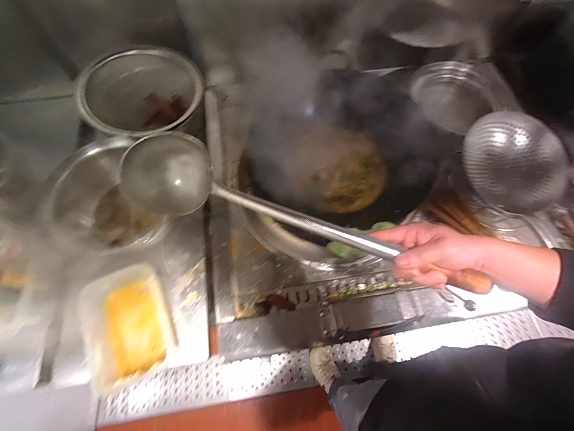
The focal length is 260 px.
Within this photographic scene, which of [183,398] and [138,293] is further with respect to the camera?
[183,398]

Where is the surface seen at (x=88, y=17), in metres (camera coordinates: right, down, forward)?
(-0.608, -0.607, 0.799)

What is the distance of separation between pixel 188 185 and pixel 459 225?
658mm

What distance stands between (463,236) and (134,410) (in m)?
1.470

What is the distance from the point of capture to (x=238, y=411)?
1169mm

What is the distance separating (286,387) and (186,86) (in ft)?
4.223

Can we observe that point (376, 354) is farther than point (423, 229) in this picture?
Yes

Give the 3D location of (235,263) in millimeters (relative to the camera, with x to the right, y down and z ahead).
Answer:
(-129, 121, 657)

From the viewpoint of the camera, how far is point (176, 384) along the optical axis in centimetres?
118.6

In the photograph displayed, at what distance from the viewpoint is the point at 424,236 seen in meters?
0.337

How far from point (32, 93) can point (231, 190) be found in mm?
984

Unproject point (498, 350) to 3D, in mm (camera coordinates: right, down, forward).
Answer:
(295, 189, 364)

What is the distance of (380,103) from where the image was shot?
0.629 m

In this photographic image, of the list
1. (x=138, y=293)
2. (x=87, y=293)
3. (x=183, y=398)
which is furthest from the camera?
(x=183, y=398)

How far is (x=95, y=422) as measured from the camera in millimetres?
1123

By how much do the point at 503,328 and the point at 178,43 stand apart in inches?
74.80

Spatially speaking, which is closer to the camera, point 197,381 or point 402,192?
point 402,192

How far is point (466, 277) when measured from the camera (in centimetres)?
33.2

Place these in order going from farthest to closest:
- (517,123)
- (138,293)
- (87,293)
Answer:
1. (517,123)
2. (138,293)
3. (87,293)

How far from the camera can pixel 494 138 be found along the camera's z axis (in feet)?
2.447

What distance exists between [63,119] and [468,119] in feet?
4.199

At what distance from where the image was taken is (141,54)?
649mm

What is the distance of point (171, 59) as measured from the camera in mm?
666
